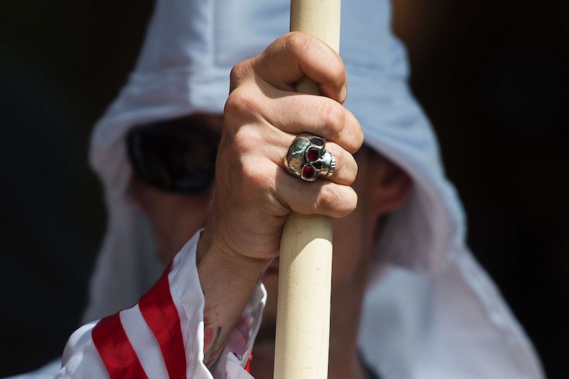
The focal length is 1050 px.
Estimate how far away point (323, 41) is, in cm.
59.1
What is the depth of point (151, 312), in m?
0.649
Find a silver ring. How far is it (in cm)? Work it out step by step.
Position in the image: (309, 157)
Edge pixels: (290, 145), (333, 173)
Size in the image = √((333 − 290)² + (173 − 145)²) = 51 px
True size ≈ 2.8 cm
Depth = focal length × true size / size in the image = 1050 × 2.8 / 51 = 57.6 cm
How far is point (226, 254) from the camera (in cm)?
62.7
